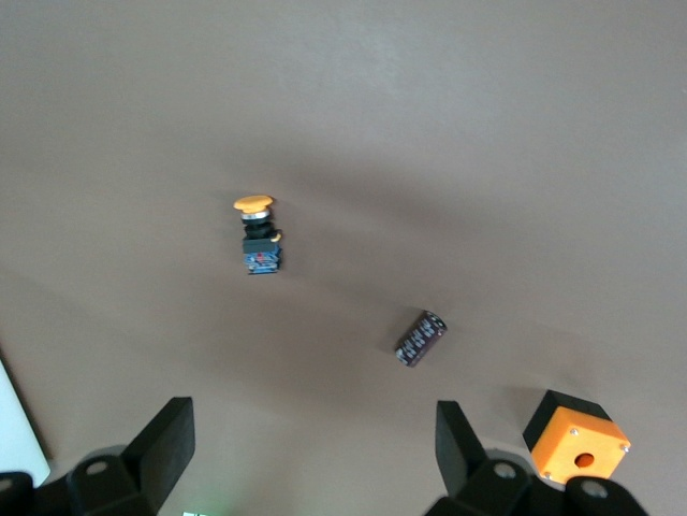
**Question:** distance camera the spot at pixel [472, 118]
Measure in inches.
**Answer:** 16 inches or so.

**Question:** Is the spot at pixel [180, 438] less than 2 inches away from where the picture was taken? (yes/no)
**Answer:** no

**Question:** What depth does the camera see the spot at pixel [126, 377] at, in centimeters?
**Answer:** Approximately 54 centimeters.

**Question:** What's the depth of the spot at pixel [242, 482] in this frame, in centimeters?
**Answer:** Estimated at 59 centimeters.

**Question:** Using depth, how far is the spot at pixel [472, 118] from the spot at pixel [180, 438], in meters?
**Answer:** ~0.38 meters

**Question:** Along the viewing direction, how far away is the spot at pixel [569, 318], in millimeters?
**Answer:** I'd say 472 millimeters.

